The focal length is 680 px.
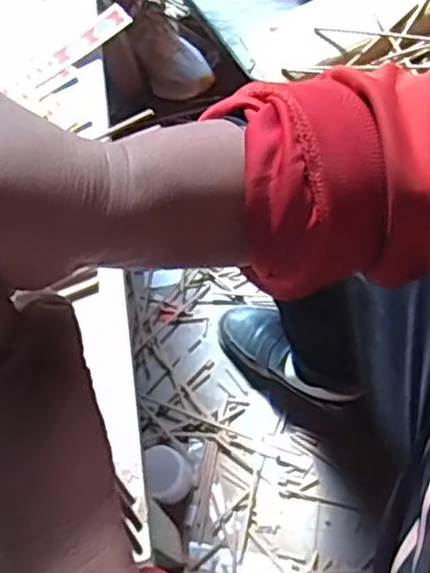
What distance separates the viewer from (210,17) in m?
0.974

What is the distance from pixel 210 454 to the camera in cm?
85.2

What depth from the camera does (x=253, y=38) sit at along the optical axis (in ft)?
2.627

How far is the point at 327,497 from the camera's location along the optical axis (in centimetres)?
80.9

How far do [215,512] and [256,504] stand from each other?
0.157 ft

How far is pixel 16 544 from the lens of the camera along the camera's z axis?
9.52 inches

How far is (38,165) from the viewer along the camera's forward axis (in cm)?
21.4

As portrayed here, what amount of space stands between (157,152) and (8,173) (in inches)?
2.36

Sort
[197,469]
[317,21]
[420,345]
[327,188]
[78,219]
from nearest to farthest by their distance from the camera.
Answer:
1. [78,219]
2. [327,188]
3. [420,345]
4. [317,21]
5. [197,469]

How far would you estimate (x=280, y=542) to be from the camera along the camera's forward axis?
2.636 feet

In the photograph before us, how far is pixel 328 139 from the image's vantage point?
0.849 ft

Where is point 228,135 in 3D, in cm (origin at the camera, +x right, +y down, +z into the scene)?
(0.5, -5.9, 25.8)

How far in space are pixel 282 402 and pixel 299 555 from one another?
0.167 m

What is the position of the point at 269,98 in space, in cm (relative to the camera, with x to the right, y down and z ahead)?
(2.1, -7.5, 26.0)

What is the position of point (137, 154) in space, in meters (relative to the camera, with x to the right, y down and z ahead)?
(-0.028, -0.048, 0.244)

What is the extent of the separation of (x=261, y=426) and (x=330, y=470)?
96mm

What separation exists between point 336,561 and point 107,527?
60.1cm

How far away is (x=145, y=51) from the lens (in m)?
1.009

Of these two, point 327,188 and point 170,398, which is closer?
point 327,188

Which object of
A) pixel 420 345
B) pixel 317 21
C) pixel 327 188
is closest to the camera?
pixel 327 188

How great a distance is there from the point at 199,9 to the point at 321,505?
714 mm

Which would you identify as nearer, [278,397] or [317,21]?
[317,21]
